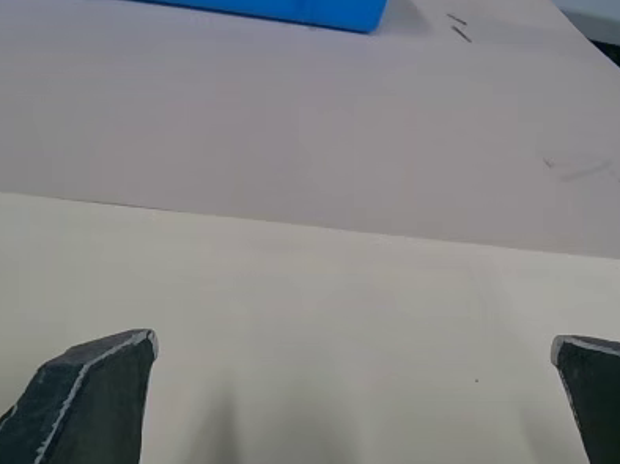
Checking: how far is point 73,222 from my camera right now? approximately 17.9 cm
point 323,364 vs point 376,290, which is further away point 376,290
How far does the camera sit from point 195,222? approximately 18.9 cm
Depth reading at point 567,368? approximately 9.9 cm
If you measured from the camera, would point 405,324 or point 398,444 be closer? point 398,444
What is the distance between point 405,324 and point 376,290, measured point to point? approximately 1.5 cm
